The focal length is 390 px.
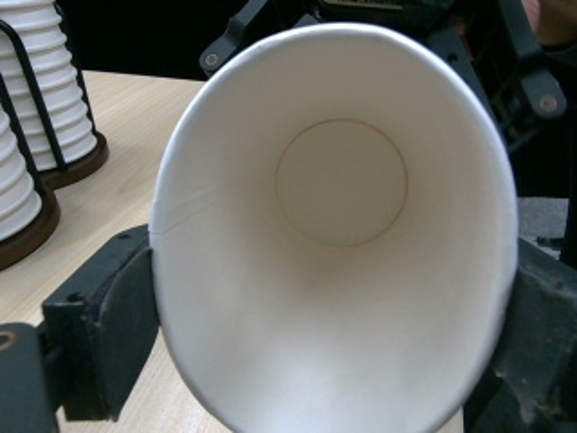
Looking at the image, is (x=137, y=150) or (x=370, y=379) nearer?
(x=370, y=379)

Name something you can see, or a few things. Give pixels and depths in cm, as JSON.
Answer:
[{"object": "cup", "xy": [338, 235], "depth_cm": 13.3}]

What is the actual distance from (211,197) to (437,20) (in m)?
0.102

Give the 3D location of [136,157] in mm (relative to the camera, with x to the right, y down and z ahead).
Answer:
(-141, -54, 358)

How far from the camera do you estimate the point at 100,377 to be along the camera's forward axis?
0.065m

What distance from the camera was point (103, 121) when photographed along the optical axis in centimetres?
41.6

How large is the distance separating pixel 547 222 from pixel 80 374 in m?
1.525

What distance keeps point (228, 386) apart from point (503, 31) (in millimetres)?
137

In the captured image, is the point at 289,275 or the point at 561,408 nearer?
the point at 561,408

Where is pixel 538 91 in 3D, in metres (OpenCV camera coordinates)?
(0.079, -0.040, 0.126)

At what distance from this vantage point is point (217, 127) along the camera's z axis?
8.7cm

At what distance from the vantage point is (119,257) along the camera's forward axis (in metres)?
0.078

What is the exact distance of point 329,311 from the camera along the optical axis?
0.111m

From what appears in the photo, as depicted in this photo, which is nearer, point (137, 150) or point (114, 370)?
point (114, 370)

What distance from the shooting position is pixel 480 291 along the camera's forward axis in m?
0.077

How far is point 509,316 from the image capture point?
7.5 centimetres

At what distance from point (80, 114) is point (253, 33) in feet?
0.766

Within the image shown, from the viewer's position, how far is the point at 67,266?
24.6 centimetres
